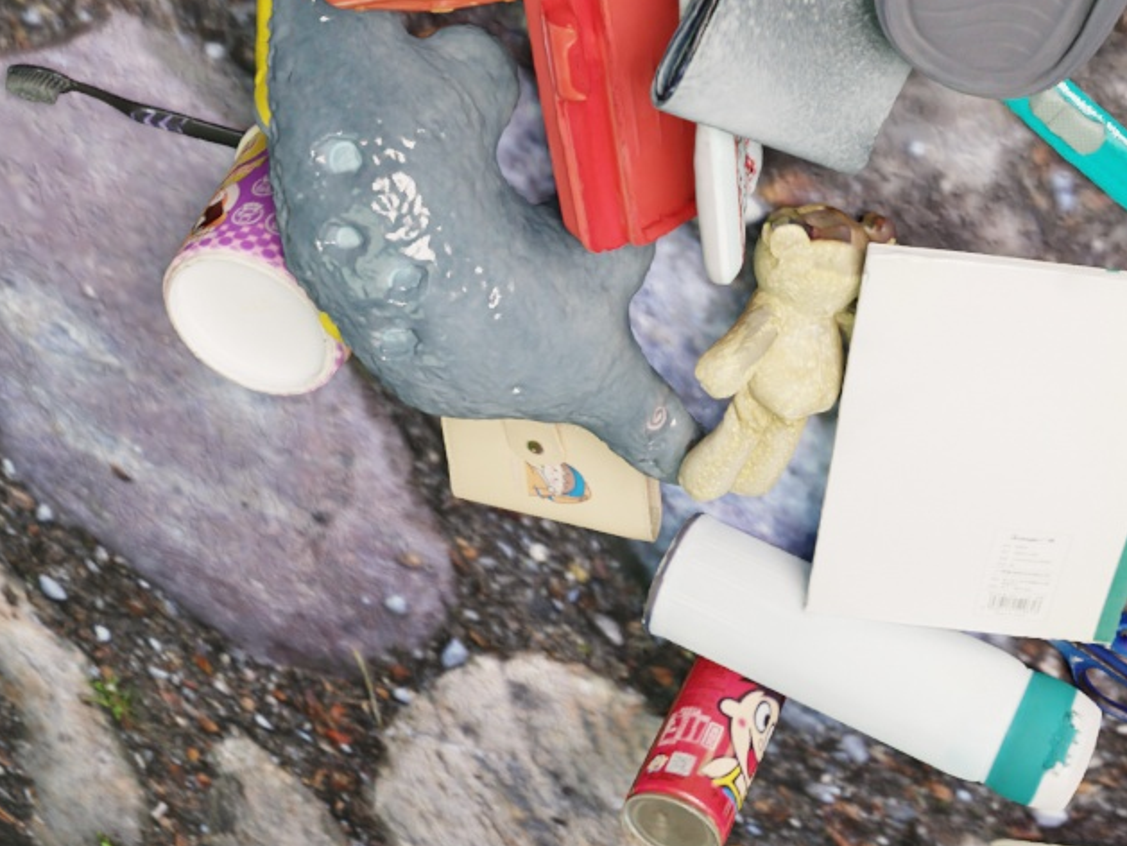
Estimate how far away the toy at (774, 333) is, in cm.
71.9
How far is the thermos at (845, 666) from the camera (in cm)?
80.8
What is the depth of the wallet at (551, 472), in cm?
84.3
